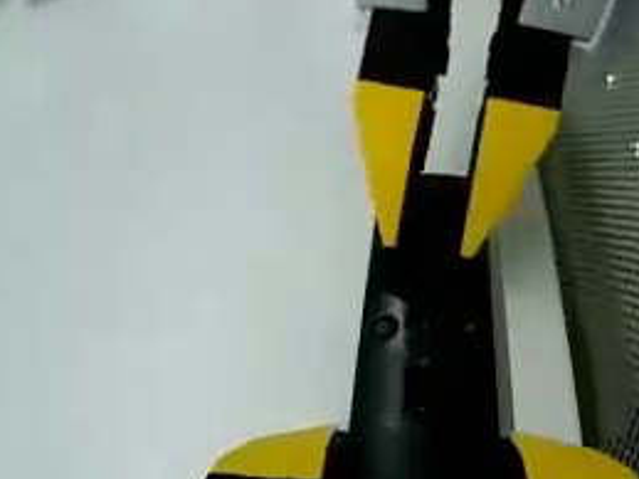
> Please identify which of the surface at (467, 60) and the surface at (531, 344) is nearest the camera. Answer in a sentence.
Checking the surface at (467, 60) against the surface at (531, 344), the one with less depth is the surface at (531, 344).
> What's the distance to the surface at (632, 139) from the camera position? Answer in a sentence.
Seen from the camera, the surface at (632, 139) lies at a depth of 0.187 m.
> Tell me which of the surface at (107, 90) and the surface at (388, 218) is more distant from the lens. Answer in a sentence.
Between the surface at (107, 90) and the surface at (388, 218), the object deeper in the scene is the surface at (107, 90).
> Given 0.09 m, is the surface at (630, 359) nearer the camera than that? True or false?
false
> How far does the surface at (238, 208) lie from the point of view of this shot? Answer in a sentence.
The range from the camera to the surface at (238, 208) is 0.205 m.
